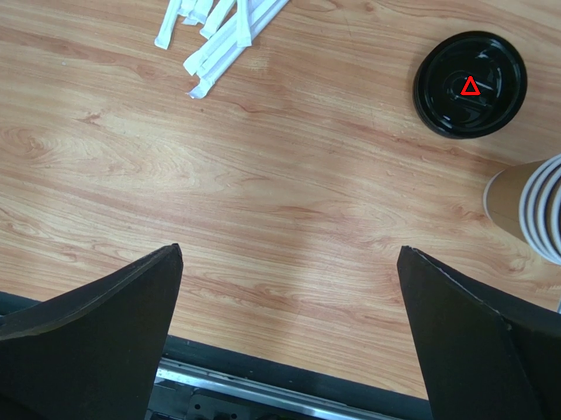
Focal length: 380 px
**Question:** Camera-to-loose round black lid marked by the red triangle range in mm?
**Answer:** around 335mm

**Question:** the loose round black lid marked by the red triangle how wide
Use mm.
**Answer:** around 94mm

